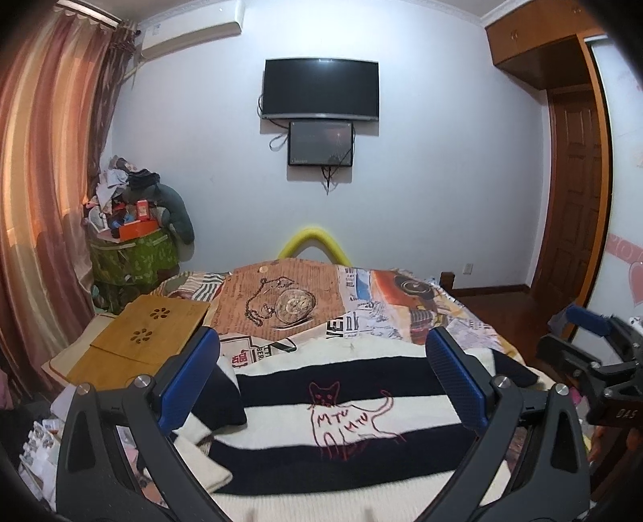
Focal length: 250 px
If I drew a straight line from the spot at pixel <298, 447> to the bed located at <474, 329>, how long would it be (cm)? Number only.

46

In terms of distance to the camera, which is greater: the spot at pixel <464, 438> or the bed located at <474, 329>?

bed located at <474, 329>

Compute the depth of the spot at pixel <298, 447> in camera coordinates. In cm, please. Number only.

26

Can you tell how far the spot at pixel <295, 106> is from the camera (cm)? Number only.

130

